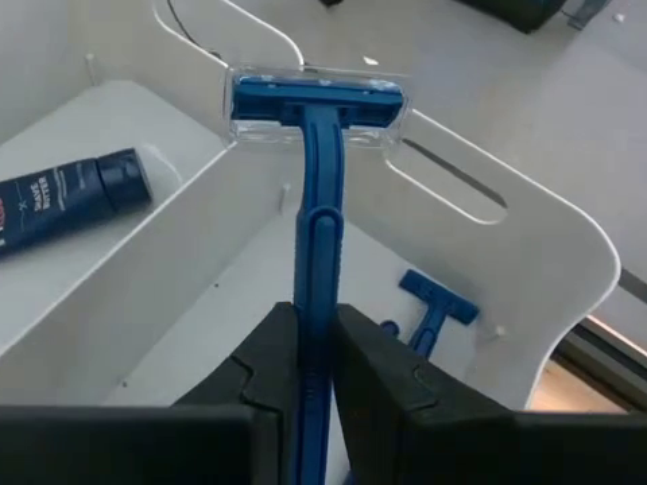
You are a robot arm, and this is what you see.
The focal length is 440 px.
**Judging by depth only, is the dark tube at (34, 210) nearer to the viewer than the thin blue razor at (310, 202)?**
no

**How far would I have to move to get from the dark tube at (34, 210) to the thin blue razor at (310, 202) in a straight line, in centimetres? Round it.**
around 16 centimetres

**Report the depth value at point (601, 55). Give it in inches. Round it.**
around 78 inches

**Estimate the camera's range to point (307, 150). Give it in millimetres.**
around 96 millimetres

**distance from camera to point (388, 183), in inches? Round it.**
around 8 inches

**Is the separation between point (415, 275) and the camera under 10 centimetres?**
no

